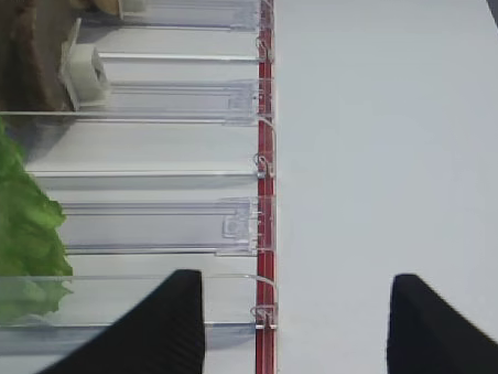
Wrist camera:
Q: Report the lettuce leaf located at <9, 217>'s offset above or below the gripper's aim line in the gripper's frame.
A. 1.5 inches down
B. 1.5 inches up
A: A. 1.5 inches down
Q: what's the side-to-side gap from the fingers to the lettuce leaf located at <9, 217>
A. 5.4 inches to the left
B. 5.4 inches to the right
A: A. 5.4 inches to the left
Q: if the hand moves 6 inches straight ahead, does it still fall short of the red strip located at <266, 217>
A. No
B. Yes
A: B. Yes
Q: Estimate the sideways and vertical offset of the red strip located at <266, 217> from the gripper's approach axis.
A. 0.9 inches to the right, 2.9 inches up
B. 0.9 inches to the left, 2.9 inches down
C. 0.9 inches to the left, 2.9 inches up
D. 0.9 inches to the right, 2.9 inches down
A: B. 0.9 inches to the left, 2.9 inches down
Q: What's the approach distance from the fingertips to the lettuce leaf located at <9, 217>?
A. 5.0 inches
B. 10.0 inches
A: A. 5.0 inches
